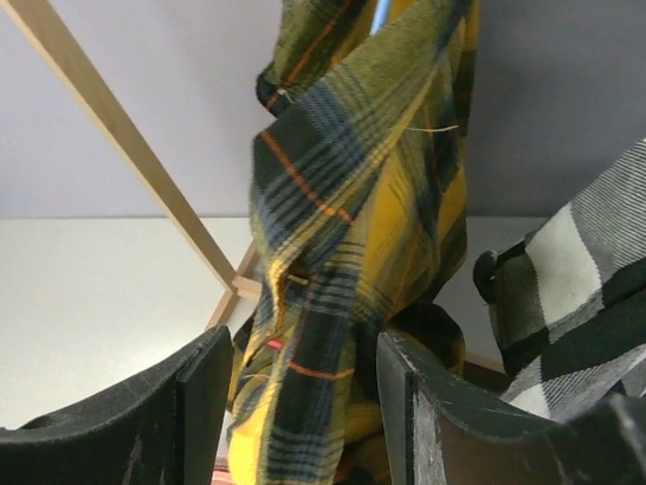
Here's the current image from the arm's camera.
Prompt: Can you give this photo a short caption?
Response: Gripper facing bunched patterned fabric

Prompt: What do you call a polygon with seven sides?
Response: A polygon with seven sides is called a heptagon.

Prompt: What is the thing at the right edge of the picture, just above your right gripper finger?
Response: Black and white checked fabric

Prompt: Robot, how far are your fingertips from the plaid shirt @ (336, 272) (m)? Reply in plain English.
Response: 0.026 m from the fingertips.

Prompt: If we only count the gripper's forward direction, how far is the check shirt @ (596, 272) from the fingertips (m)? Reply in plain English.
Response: Roughly 0.030 m ahead of the tips.

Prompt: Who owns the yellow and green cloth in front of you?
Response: I can't tell who owns it from the photo.

